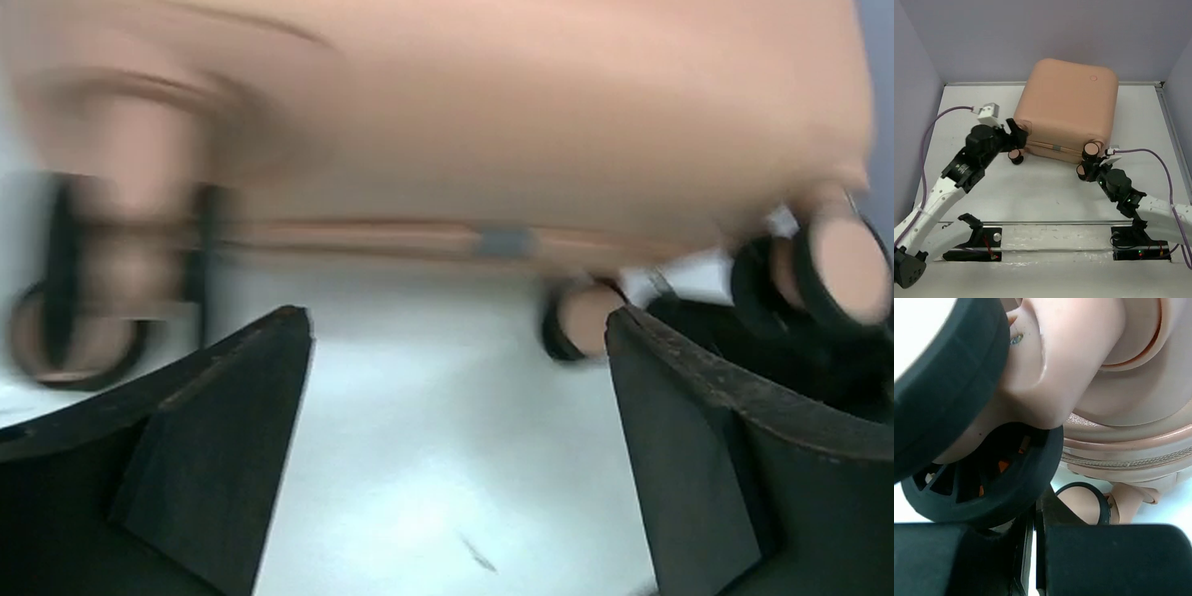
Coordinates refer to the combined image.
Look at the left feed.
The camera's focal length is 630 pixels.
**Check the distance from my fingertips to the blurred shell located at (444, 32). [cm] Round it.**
9 cm

